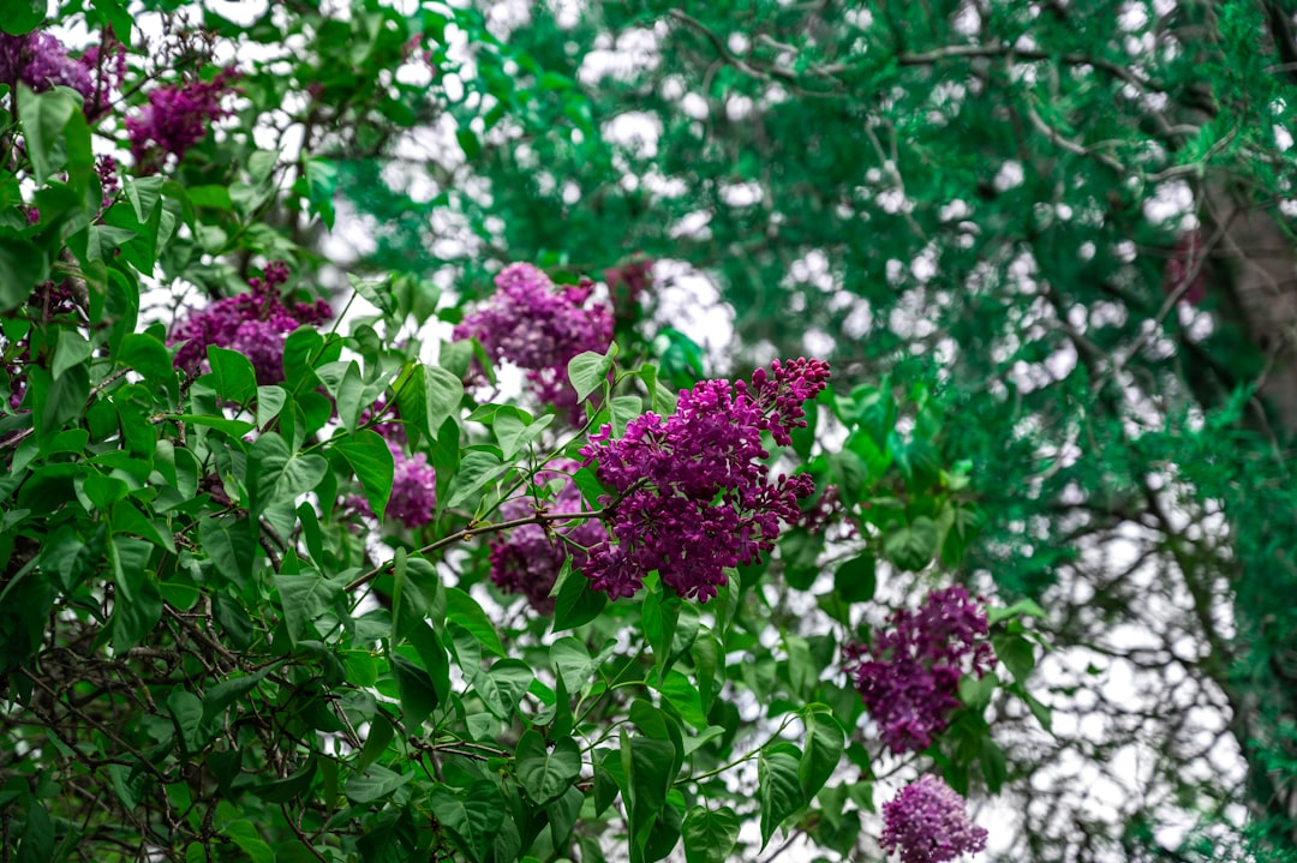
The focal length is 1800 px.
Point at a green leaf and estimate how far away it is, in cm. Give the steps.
Location: (132, 592)
Opposite edges: (132, 539), (133, 646)
Span in pixels = sqrt((133 - 132)**2 + (646 - 539)**2) = 107 px
Real span ~ 5.7 cm
Depth = focal length * real span / span in pixels = 1800 * 5.7 / 107 = 95.9 cm
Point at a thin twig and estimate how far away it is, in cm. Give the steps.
Location: (479, 529)
Opposite edges: (346, 586), (605, 508)
Span in pixels = sqrt((605 - 346)**2 + (586 - 508)**2) = 270 px
Real span ~ 15.9 cm
Depth = focal length * real span / span in pixels = 1800 * 15.9 / 270 = 106.0 cm
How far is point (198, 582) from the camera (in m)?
1.077
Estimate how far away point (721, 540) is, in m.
1.019
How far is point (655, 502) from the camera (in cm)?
101.8
